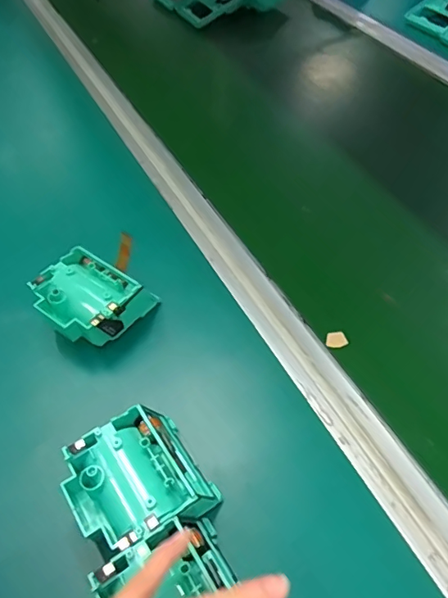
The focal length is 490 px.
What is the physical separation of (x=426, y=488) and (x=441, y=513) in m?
0.017

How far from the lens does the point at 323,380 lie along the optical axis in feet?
1.218

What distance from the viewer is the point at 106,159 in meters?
0.943

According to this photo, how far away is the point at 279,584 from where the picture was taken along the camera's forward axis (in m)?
0.223

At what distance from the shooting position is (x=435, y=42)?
751 millimetres

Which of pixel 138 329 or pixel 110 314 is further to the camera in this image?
pixel 138 329

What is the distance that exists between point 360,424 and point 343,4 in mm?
810

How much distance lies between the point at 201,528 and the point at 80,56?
577mm

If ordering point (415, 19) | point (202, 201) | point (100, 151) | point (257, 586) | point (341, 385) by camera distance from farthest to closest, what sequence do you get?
1. point (100, 151)
2. point (415, 19)
3. point (202, 201)
4. point (341, 385)
5. point (257, 586)

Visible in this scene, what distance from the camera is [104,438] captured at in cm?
31.2

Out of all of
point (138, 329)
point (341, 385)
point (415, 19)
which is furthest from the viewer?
point (415, 19)

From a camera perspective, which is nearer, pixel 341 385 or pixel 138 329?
pixel 341 385

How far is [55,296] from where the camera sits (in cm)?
39.0

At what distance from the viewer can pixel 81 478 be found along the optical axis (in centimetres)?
30.0

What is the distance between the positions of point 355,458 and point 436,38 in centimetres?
69.0

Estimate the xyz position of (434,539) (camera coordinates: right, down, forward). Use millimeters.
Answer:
(131, 150, 305)

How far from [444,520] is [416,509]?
0.69 inches

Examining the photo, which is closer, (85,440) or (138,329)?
(85,440)

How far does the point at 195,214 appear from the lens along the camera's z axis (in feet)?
1.611

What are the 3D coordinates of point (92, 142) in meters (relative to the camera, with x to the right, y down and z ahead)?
(-0.250, -0.299, 0.945)

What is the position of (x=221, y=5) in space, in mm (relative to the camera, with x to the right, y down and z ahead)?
(-4, -468, 790)

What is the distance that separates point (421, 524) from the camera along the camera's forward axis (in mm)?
312

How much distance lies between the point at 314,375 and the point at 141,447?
0.464 ft
